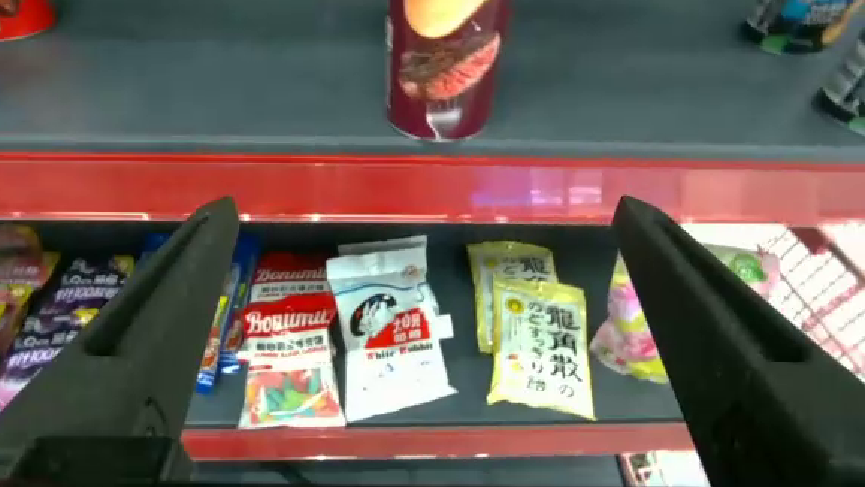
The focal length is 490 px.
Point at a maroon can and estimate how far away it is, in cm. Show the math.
Pixel: (450, 44)
Edges: (390, 51), (501, 51)
Size in pixels = 501 - 390 = 111 px
True size ≈ 6.0 cm
Distance = focal length * true size / size in pixels = 490 * 6.0 / 111 = 26.5 cm
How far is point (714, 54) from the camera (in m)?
0.398
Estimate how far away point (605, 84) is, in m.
0.349
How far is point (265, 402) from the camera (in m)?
0.594
